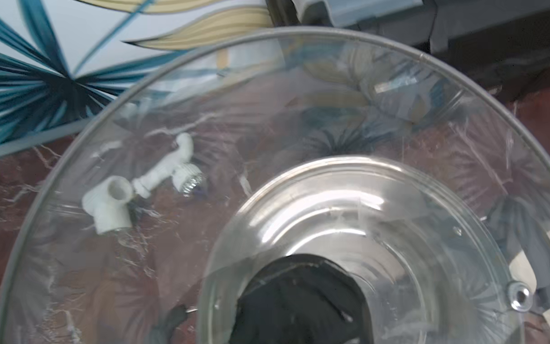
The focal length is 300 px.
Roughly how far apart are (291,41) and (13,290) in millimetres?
158

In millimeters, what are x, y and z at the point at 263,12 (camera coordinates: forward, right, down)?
(448, -13, -204)

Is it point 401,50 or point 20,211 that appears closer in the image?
point 401,50

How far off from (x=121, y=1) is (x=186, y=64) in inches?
12.13

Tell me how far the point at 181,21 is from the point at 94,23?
0.099 m

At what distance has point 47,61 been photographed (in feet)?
1.411

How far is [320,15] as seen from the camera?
10.68 inches

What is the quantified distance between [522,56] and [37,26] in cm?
53.8

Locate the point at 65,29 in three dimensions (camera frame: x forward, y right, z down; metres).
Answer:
(0.403, -0.246, -0.155)

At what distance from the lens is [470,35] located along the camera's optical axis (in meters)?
0.266

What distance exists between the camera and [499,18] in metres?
0.264

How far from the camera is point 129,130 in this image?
0.519ft

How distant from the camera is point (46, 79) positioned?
45.0cm

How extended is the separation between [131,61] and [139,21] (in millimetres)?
60

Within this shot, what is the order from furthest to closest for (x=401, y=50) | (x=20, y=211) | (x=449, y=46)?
(x=20, y=211)
(x=449, y=46)
(x=401, y=50)

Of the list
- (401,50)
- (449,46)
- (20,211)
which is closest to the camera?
(401,50)

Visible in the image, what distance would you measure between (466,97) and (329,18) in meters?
0.161

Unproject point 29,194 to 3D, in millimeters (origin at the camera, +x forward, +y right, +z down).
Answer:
(456, -339, 33)

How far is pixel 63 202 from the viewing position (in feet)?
0.486

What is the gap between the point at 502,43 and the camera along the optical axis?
286mm

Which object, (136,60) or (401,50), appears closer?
(401,50)

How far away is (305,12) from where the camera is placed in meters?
0.278

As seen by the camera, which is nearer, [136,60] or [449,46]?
[449,46]
